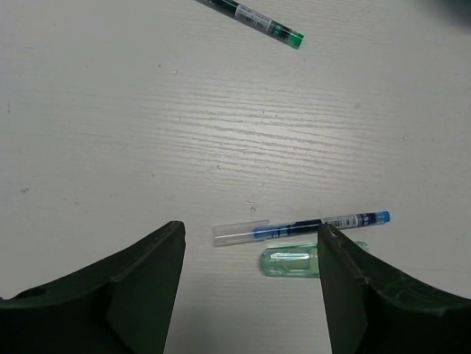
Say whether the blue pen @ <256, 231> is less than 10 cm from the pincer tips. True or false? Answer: False.
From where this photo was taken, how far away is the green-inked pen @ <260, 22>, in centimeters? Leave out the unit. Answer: 28.5
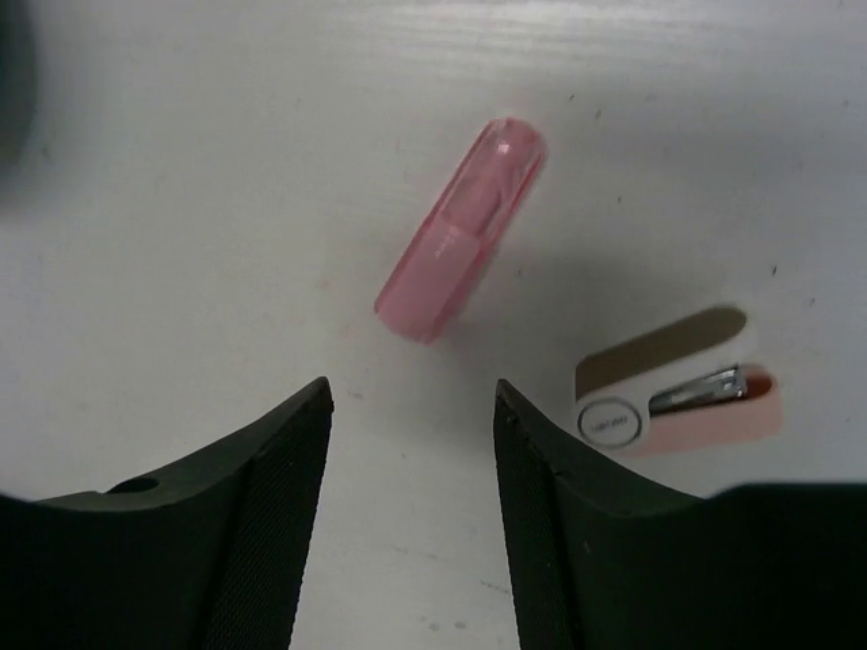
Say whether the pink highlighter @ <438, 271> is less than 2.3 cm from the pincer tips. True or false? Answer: False.
